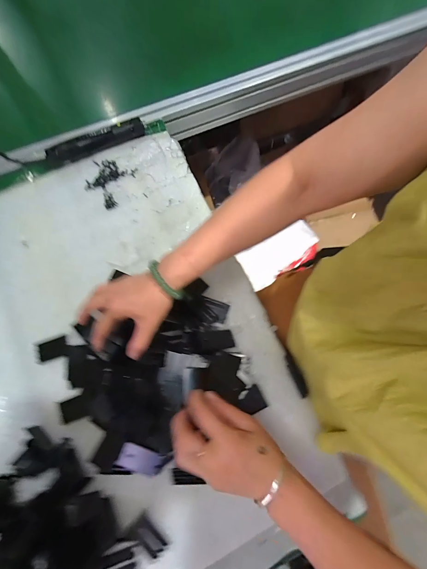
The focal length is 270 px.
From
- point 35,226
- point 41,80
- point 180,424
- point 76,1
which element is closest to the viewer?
point 180,424

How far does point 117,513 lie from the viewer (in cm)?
39.5

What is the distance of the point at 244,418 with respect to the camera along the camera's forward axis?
309 mm

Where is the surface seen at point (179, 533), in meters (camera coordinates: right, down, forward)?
(-0.049, 0.354, 0.390)

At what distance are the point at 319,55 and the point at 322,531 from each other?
0.871 metres

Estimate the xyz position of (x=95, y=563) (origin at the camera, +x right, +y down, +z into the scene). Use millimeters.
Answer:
(-159, 375, 368)

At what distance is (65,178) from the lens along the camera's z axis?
53.9 centimetres

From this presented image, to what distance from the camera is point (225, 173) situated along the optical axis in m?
1.248

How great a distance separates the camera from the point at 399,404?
0.582 ft

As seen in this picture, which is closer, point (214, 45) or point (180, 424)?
point (180, 424)

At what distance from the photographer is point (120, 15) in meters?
0.844

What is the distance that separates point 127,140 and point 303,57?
458mm

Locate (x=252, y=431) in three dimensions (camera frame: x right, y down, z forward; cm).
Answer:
(4.2, 16.0, 29.8)

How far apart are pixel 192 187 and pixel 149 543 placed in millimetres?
577

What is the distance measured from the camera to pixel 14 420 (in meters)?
0.430

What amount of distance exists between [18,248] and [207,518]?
54.1 centimetres

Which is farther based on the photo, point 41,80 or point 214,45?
point 214,45

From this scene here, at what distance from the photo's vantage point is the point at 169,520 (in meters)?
0.394

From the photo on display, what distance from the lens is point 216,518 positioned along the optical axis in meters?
0.393

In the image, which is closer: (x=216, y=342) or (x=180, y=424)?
(x=180, y=424)

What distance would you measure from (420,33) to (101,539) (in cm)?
121.9

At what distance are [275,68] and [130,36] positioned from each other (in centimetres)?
63.3

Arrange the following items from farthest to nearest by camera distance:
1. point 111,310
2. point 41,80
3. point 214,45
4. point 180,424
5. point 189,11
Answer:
point 214,45 → point 189,11 → point 41,80 → point 111,310 → point 180,424
